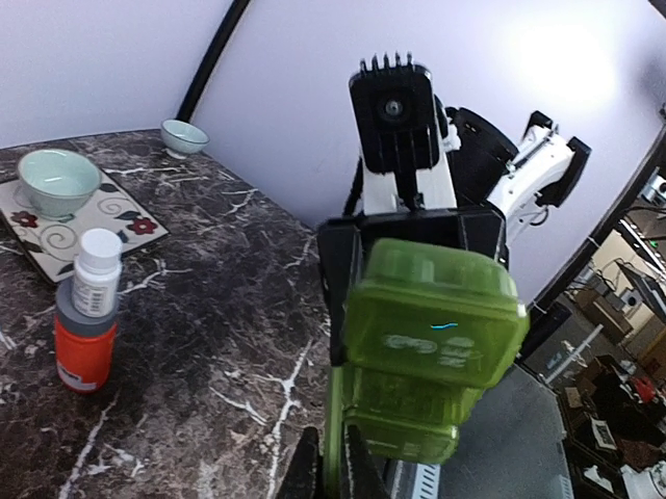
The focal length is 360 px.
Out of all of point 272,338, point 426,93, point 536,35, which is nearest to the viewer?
point 426,93

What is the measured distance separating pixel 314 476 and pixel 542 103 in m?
0.80

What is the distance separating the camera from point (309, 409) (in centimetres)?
39.5

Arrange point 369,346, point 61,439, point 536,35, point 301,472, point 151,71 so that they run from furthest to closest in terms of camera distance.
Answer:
1. point 151,71
2. point 536,35
3. point 61,439
4. point 369,346
5. point 301,472

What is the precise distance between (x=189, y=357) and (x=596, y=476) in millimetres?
858

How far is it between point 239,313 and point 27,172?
1.126 ft

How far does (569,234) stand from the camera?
26.60 inches

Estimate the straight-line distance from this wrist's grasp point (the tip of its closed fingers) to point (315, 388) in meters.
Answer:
0.35

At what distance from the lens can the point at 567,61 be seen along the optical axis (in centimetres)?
56.1

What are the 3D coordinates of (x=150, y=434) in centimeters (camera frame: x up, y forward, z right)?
(-16.6, 26.9, -15.7)

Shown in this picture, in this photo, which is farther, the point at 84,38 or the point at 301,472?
the point at 84,38

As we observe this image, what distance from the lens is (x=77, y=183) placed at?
399 mm

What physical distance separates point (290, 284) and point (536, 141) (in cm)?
42.3

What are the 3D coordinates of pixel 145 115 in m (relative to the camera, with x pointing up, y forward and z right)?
(0.328, 0.749, -0.433)

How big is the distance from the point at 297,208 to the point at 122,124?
0.47 metres

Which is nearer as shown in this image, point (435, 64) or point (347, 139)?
point (435, 64)

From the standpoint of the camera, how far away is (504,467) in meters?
0.46

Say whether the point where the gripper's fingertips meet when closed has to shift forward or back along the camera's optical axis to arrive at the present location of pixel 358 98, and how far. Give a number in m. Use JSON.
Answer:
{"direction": "forward", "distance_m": 0.055}

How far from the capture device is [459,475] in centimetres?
40.6

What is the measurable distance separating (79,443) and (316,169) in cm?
72.4

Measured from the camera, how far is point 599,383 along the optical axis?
254.3cm

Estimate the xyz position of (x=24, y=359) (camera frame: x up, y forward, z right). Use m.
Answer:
(-0.100, 0.240, -0.279)

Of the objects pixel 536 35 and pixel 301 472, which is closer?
pixel 301 472

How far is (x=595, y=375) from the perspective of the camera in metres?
2.64

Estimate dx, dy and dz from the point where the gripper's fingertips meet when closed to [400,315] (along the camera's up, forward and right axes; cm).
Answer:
(3.7, 0.3, 1.8)

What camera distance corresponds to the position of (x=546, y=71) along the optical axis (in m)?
0.59

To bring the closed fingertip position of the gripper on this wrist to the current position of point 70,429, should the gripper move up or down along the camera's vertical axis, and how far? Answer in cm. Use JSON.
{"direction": "down", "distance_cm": 9.8}
